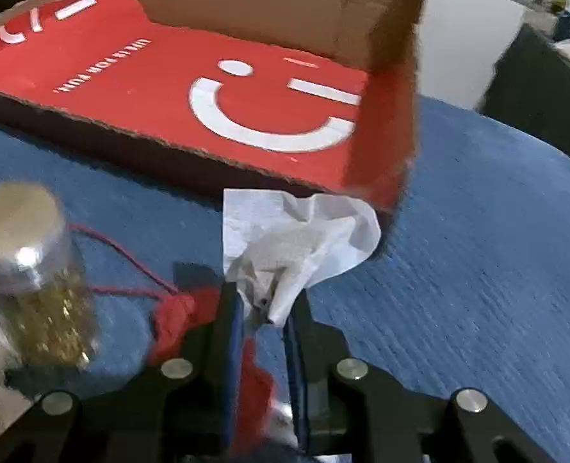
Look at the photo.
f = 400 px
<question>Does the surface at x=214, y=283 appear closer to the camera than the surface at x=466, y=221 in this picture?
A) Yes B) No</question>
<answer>A</answer>
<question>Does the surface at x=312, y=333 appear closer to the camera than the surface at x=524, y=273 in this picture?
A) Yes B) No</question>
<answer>A</answer>
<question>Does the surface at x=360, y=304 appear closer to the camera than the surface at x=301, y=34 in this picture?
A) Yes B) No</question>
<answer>A</answer>
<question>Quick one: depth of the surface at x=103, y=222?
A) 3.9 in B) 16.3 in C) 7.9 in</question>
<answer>C</answer>
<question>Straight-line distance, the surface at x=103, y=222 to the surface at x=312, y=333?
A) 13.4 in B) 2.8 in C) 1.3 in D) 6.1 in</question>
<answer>D</answer>
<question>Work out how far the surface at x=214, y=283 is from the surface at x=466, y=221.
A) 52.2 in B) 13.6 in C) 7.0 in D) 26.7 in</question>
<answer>C</answer>
